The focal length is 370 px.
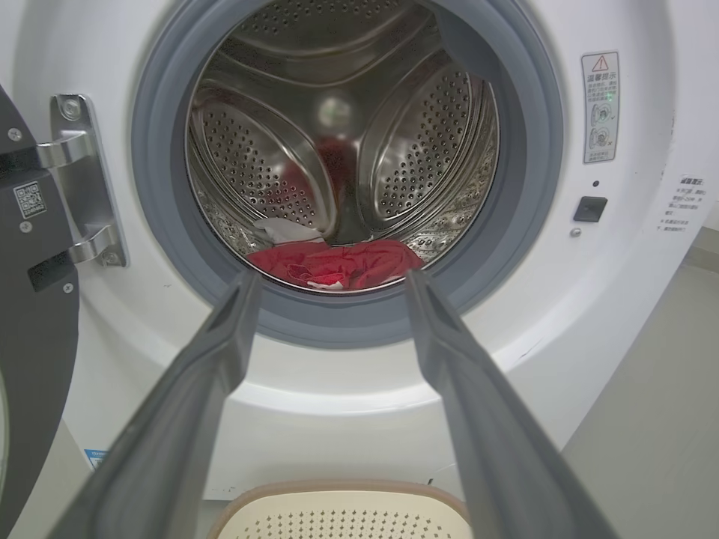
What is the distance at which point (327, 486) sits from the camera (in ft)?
1.41

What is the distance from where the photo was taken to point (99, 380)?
36.4 cm

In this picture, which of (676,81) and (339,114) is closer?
(676,81)

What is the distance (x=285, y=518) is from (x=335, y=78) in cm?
63.1

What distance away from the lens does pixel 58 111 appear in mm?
245

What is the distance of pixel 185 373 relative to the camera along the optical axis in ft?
0.25

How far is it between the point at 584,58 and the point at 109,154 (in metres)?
0.36

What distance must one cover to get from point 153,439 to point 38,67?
29.8 cm

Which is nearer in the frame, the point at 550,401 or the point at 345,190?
the point at 550,401

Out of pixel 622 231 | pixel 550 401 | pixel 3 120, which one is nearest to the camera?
pixel 3 120

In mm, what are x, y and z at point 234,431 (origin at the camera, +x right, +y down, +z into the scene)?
(-144, 187, 419)

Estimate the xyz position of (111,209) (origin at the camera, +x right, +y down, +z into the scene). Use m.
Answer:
(-0.204, -0.049, 0.288)

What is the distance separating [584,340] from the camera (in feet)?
1.24

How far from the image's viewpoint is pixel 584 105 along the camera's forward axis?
27.6 cm

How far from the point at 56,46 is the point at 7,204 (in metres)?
0.11

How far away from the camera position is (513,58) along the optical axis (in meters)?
0.25

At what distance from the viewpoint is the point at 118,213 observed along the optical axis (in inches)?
11.58

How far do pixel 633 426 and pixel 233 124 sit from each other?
93.4 centimetres

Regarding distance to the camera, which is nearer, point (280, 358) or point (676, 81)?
point (676, 81)

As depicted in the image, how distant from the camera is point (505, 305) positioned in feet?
1.23

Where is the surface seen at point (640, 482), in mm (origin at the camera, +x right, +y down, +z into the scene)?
(469, 357, 627)

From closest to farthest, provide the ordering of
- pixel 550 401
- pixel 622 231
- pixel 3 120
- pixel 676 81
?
pixel 3 120, pixel 676 81, pixel 622 231, pixel 550 401

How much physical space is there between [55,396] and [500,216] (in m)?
0.40
